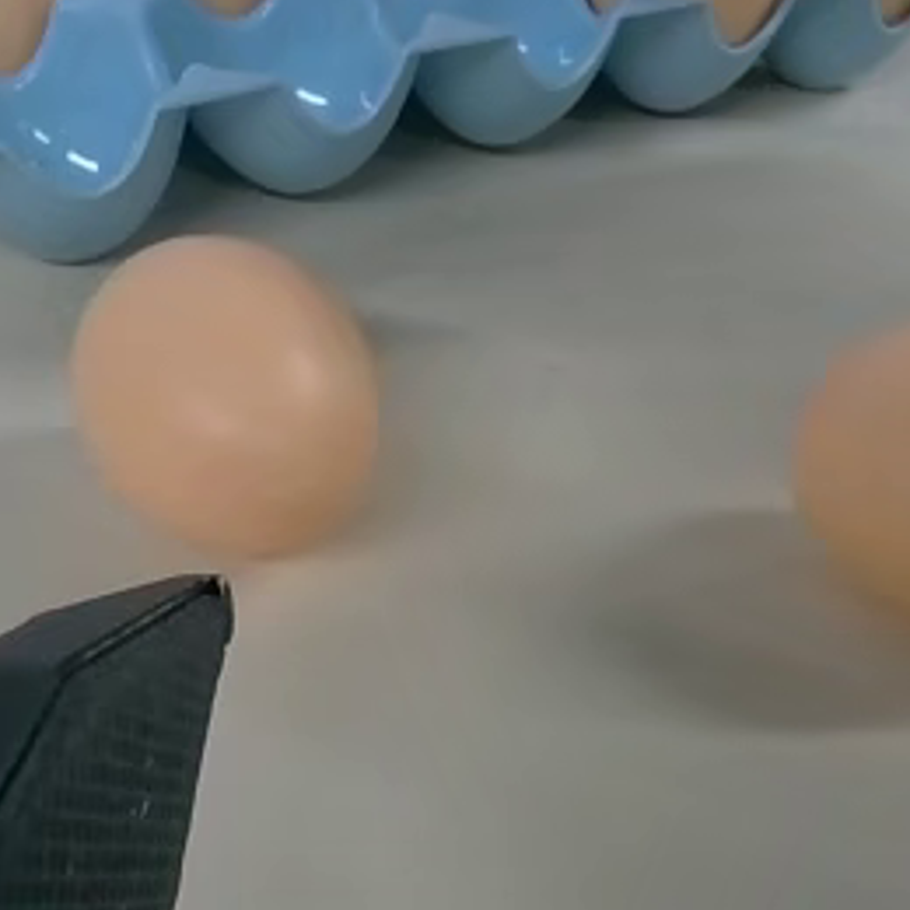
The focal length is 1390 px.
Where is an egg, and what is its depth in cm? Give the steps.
Position in the image: (225, 372)
Edge pixels: (75, 400), (376, 400)
Size in pixels = 376 - 75 = 301 px
Real size ≈ 4.2 cm
Distance from the camera = focal length · real size / size in pixels = 1390 · 4.2 / 301 = 19.4 cm
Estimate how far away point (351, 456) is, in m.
0.194
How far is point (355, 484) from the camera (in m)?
0.197
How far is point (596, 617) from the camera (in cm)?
19.6
